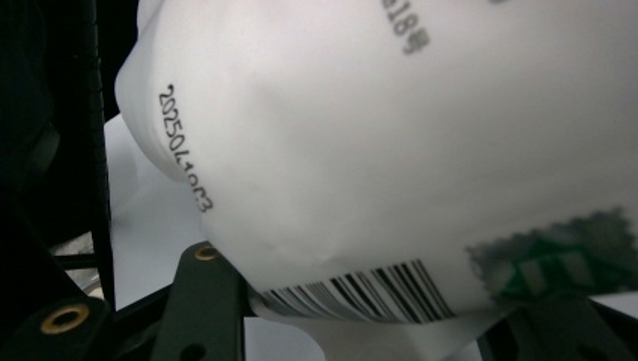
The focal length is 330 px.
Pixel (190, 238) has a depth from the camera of 0.186 m.
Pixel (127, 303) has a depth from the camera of 0.174 m.
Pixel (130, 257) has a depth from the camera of 0.194 m.
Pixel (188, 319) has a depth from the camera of 0.063 m.
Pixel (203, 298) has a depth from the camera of 0.069 m.
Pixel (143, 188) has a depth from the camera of 0.235 m.
